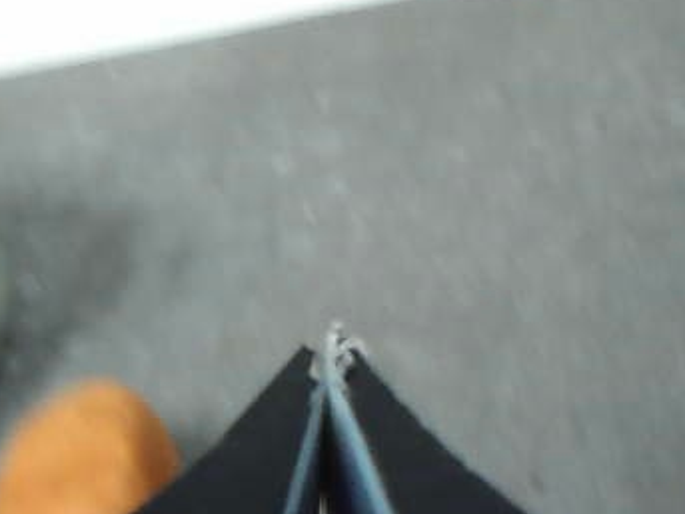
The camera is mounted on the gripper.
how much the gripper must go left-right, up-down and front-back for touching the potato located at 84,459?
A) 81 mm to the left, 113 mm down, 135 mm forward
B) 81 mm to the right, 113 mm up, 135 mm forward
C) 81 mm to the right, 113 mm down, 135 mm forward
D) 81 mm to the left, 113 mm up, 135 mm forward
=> A
